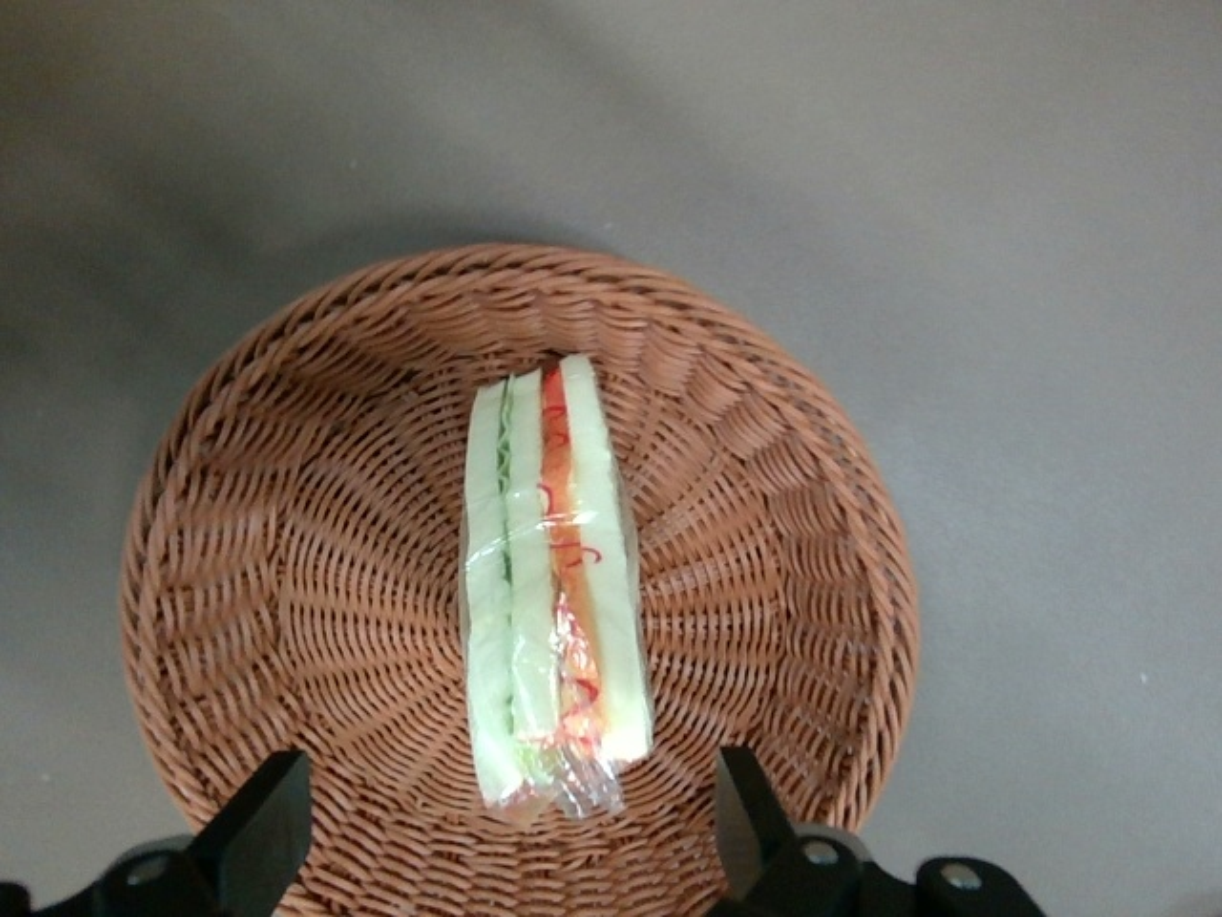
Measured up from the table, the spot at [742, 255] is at 0.0 inches.
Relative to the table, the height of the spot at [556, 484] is 3.2 inches.
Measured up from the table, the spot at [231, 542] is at 1.0 inches.
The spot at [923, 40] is 0.0 inches above the table.
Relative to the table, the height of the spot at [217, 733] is 1.4 inches.
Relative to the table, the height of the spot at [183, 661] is 1.6 inches.
